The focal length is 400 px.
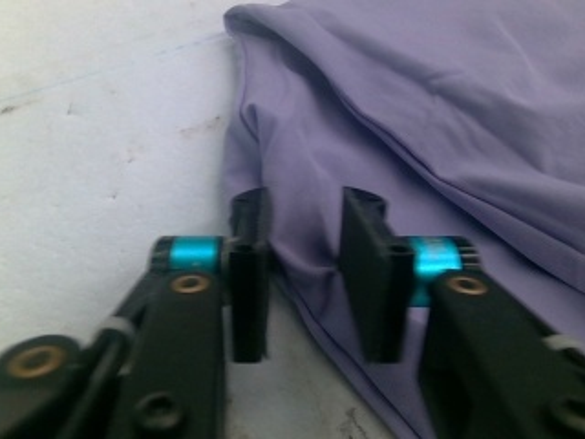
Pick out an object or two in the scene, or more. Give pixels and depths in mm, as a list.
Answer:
- purple cloth (476, 138): 117 mm

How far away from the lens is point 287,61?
135 millimetres

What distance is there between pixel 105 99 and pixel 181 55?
0.112ft

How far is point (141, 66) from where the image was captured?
14.1 cm

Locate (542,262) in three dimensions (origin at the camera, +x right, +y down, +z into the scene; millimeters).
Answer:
(64, 11, 105)

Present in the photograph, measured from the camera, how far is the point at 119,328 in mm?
64

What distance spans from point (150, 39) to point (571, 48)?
6.40 inches

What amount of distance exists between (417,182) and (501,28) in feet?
0.297

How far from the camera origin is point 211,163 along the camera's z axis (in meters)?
0.123

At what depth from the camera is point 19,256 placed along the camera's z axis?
0.100 metres

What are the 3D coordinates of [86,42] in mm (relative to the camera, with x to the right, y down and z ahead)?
(-76, -65, 142)

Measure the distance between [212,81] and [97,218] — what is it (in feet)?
0.214

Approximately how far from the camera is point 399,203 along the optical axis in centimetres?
11.1

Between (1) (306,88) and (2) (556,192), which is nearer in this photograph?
(2) (556,192)

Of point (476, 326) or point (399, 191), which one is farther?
point (399, 191)

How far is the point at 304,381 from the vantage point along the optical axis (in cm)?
9.8

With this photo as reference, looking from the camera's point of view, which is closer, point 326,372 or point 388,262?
point 388,262

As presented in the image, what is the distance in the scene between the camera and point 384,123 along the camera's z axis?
0.381ft
